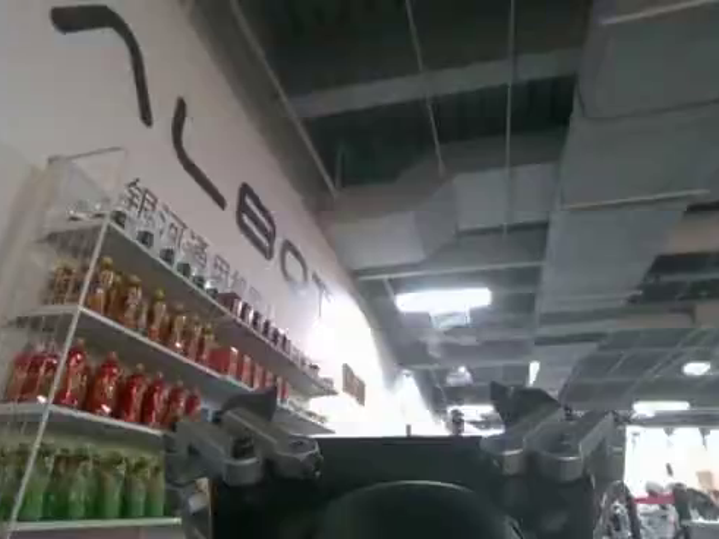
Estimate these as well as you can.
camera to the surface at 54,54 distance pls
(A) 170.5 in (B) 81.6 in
(B)
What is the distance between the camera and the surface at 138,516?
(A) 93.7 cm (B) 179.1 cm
(B)
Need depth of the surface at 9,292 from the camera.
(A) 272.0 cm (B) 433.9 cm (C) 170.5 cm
(C)
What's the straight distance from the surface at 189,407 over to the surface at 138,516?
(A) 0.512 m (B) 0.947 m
(A)
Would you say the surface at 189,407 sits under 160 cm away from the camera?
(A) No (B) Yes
(A)
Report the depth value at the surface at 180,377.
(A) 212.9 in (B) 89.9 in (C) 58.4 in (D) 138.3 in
(B)
